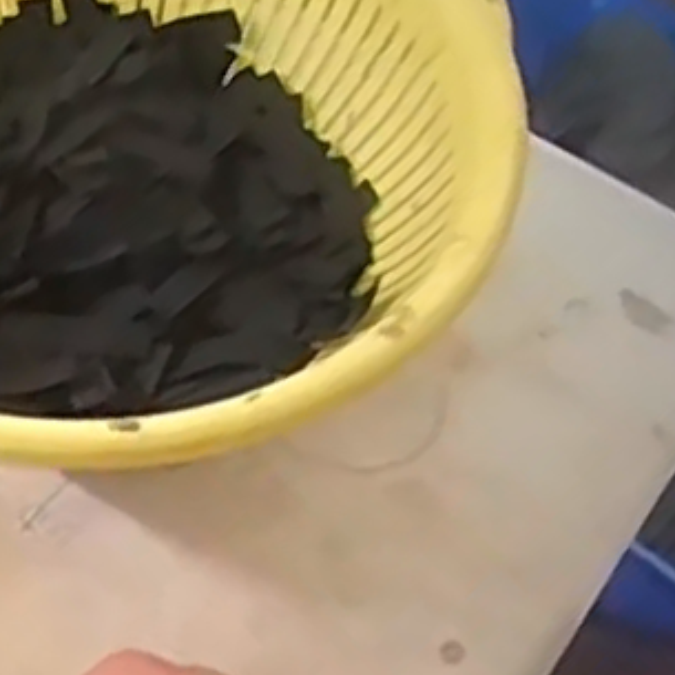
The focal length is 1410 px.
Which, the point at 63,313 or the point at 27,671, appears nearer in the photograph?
the point at 27,671

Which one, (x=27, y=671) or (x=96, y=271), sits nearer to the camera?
(x=27, y=671)

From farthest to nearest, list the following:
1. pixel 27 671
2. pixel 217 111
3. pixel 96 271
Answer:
1. pixel 217 111
2. pixel 96 271
3. pixel 27 671

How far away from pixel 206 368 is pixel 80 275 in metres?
0.056

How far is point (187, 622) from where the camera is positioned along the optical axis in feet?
1.536

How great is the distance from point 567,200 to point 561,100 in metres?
0.604

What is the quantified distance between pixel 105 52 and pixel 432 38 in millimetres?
127

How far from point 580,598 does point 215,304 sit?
15.8 cm

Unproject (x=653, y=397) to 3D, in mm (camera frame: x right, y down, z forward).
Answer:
(116, 21, 535)

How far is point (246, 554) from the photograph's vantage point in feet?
1.588

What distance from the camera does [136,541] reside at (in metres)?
0.483

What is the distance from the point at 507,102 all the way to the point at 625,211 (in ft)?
0.411

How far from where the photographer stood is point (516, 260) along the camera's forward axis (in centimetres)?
54.5

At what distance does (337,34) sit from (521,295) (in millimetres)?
121

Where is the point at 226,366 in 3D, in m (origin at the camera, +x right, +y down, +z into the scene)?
(-0.038, 0.010, 0.488)

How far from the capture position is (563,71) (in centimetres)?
114.0

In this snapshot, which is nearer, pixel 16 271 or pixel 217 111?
pixel 16 271

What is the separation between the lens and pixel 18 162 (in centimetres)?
50.4

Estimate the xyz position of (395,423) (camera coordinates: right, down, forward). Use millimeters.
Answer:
(20, 31, 518)

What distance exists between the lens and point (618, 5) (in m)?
1.075

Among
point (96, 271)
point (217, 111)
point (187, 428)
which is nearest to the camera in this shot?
point (187, 428)

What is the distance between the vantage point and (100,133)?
51.1 cm

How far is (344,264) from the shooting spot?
50.6 cm
